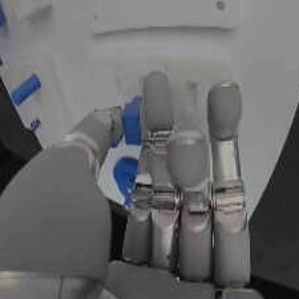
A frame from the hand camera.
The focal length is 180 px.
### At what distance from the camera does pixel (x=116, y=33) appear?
131 mm

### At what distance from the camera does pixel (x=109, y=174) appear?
254 mm

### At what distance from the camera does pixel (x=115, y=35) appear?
131 mm

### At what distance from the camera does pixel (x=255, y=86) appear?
115 mm

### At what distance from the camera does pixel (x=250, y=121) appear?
128 mm

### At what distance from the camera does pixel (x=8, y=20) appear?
161 mm

